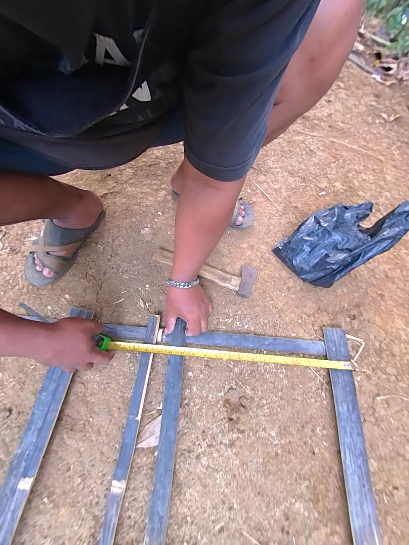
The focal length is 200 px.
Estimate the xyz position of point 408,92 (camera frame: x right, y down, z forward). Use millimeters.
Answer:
(1050, -929, 1015)

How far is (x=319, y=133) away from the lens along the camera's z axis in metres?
0.769

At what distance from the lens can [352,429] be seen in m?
0.393

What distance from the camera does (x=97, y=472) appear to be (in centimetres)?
36.7

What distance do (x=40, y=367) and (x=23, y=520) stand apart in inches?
9.39

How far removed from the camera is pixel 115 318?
0.474m

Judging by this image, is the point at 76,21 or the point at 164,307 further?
the point at 164,307

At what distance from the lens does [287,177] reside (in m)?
0.680

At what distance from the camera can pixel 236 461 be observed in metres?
0.384

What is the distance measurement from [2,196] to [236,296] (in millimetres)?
466

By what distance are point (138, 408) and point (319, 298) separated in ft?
1.614

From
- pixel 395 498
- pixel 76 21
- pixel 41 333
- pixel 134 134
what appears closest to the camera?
pixel 76 21

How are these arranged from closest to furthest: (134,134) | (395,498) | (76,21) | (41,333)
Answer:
(76,21)
(134,134)
(41,333)
(395,498)

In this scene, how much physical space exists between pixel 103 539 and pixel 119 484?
0.219 feet

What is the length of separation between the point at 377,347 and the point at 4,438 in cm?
82.0

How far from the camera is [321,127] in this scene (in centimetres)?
79.0

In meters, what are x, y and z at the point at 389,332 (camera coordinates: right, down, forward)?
(0.458, 0.148, 0.488)

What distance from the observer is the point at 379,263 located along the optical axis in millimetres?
554

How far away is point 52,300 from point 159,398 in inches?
13.58

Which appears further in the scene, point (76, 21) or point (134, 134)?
point (134, 134)

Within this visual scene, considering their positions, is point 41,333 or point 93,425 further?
point 93,425

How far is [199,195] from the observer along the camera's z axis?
285 millimetres

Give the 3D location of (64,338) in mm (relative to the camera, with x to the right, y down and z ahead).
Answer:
(-225, 106, 317)
